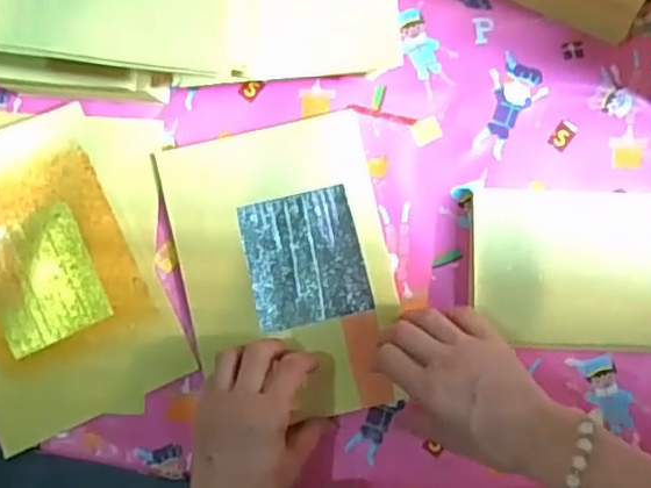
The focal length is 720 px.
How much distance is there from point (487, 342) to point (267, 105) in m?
0.25

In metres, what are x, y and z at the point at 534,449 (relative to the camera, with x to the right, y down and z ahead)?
(0.130, 0.128, 0.445)

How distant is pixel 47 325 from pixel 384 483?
287 mm

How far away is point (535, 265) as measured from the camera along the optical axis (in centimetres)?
53.5

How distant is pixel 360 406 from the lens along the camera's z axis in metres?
0.55

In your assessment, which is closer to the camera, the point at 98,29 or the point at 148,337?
the point at 98,29

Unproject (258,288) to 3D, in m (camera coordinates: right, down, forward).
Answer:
(-0.052, 0.035, 0.554)

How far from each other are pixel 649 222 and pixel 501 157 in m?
0.12

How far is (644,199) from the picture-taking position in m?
0.55

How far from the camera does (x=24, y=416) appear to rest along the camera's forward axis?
55.1 cm

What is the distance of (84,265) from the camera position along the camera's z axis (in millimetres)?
562

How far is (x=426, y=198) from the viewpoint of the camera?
56.2cm

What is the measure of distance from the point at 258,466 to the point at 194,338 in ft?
0.41

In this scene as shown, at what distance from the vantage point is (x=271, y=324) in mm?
552

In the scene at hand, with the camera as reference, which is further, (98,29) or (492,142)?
(492,142)

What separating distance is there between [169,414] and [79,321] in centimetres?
10.0

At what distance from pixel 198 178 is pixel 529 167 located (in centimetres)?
26.2

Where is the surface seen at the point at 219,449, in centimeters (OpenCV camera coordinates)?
(-7.0, 13.5, 47.4)

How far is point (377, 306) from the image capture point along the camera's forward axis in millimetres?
552

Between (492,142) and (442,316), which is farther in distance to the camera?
(492,142)

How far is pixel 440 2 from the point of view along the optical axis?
1.886 feet
